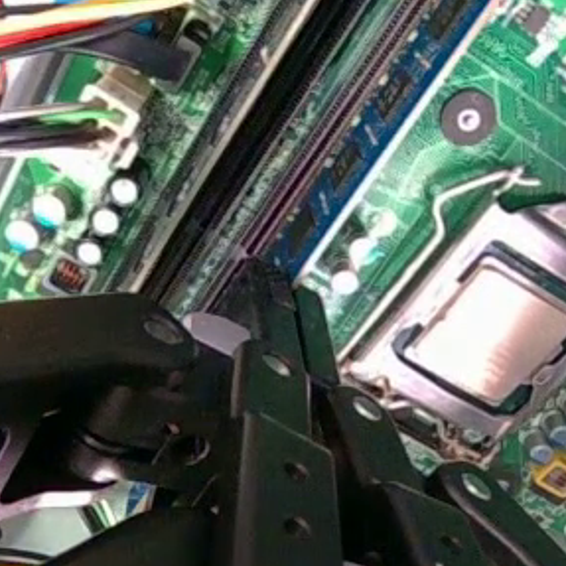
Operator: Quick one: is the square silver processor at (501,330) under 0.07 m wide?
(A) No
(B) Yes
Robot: B
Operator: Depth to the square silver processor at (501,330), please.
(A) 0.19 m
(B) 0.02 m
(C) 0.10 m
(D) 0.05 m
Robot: A
